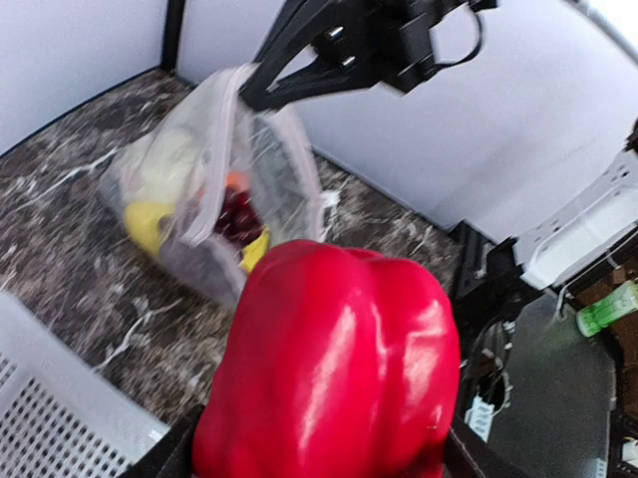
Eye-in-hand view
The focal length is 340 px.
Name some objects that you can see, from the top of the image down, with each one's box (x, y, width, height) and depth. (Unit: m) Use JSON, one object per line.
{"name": "red grapes", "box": [214, 187, 49, 61], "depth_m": 0.269}
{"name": "white power strip", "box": [465, 395, 29, 47], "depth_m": 0.389}

